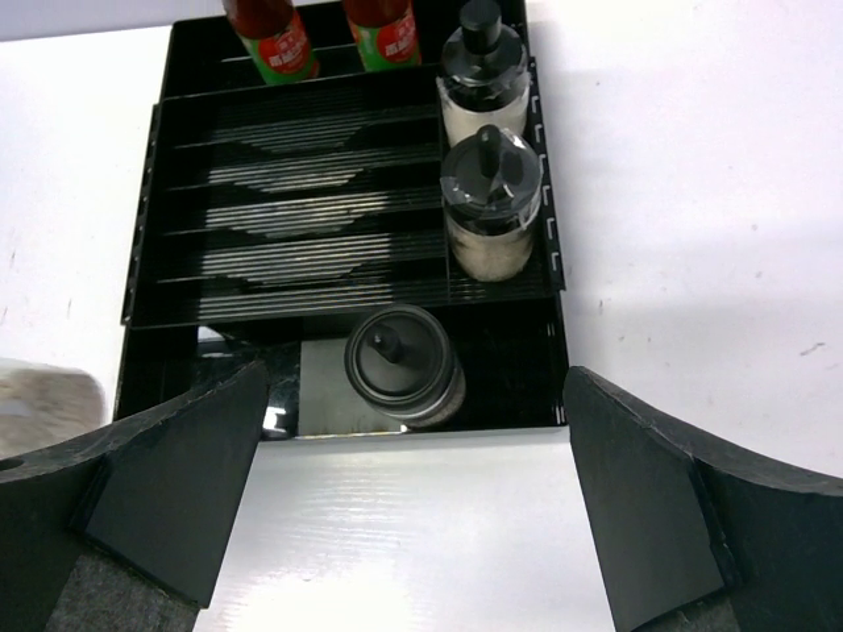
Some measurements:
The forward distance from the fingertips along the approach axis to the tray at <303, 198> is 27.7 cm.
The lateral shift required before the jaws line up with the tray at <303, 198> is 10.7 cm to the left.
